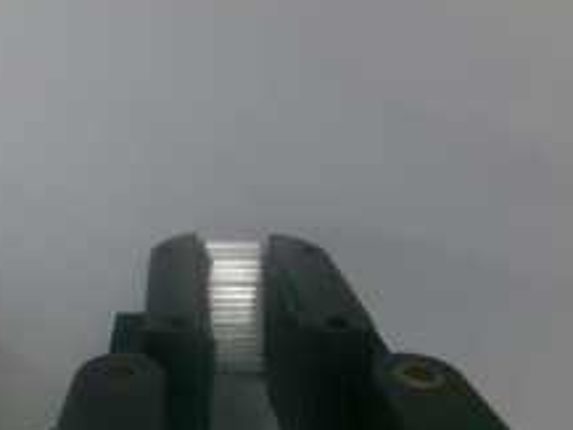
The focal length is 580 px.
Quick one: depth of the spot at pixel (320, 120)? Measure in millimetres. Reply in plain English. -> From the viewpoint of this photo, the spot at pixel (320, 120) is 125 mm away.
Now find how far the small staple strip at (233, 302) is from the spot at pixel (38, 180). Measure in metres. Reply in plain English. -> The real-world distance between the spot at pixel (38, 180) and the small staple strip at (233, 302) is approximately 0.054 m.
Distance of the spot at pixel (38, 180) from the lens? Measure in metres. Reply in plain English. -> The spot at pixel (38, 180) lies at roughly 0.114 m from the camera.
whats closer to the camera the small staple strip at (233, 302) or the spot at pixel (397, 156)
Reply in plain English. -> The nearer to the camera, of the small staple strip at (233, 302) and the spot at pixel (397, 156), is the small staple strip at (233, 302).
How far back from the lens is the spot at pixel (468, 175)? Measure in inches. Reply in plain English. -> In camera coordinates, the spot at pixel (468, 175) has a depth of 4.9 in.
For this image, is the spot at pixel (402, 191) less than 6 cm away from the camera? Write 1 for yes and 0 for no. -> 0
